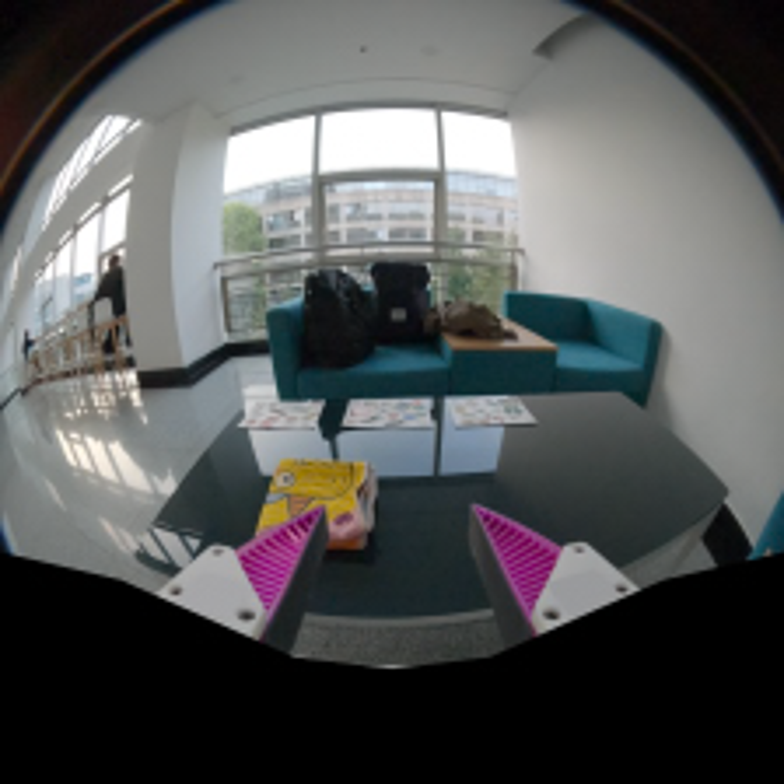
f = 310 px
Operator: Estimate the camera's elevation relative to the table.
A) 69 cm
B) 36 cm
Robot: B)
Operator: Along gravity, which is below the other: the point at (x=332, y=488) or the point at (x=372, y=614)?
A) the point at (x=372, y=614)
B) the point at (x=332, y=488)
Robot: A)
